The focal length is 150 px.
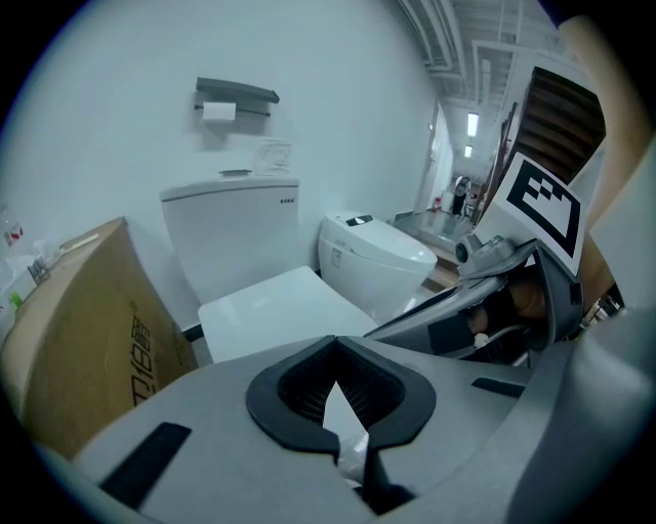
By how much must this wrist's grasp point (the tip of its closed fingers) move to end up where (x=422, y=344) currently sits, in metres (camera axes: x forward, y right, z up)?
(-0.037, 0.042, 0.007)

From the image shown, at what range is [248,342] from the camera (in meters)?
0.285

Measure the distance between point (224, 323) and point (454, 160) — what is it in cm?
617.0

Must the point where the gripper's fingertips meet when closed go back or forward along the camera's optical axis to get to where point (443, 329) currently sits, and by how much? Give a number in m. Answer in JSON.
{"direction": "back", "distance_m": 0.042}

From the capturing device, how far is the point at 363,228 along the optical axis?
0.812m

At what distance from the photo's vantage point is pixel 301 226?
86.2 centimetres

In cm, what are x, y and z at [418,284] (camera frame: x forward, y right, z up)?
(73.4, 44.4, -11.7)

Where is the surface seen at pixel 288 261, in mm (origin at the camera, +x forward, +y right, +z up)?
(517, -148, -1)

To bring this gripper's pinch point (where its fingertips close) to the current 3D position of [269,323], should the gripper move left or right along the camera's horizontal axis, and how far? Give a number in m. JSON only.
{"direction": "left", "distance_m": 0.154}

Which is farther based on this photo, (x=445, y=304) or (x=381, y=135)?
(x=381, y=135)

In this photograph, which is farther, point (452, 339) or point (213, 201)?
point (213, 201)

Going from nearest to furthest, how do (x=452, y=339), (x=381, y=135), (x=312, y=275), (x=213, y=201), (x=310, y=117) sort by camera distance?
(x=452, y=339) < (x=213, y=201) < (x=312, y=275) < (x=310, y=117) < (x=381, y=135)

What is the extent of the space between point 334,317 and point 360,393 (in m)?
0.314

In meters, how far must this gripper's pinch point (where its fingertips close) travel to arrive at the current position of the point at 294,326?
0.268

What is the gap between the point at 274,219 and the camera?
16.42 inches

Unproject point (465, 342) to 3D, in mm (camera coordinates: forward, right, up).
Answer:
(60, 69, -42)

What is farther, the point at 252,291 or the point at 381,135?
the point at 381,135

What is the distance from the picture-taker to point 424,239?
1.716 metres

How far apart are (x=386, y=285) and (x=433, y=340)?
70.5cm

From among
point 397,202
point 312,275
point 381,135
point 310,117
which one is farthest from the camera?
point 397,202

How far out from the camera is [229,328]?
297 mm

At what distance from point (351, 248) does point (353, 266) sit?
9.7 cm

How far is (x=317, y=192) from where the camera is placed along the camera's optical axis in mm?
833

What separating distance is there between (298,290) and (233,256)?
20.2 cm

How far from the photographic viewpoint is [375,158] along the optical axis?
1.079 m

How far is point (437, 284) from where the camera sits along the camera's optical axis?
1186 mm

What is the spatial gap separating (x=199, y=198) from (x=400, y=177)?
1860 millimetres
